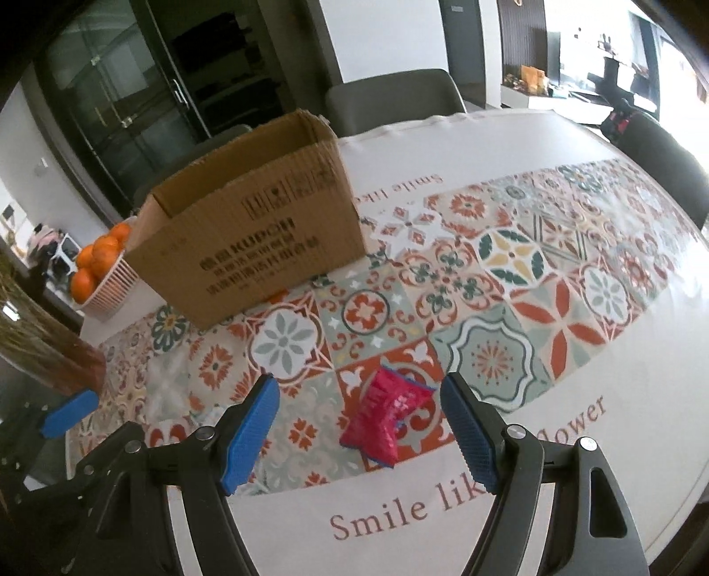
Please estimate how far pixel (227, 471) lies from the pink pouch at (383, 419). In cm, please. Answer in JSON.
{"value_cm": 14.9}

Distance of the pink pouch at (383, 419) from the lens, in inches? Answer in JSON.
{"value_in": 7.6}

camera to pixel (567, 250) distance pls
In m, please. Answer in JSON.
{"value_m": 0.266}

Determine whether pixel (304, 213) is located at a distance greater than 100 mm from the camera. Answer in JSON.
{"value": true}

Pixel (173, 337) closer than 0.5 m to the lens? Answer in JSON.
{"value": true}

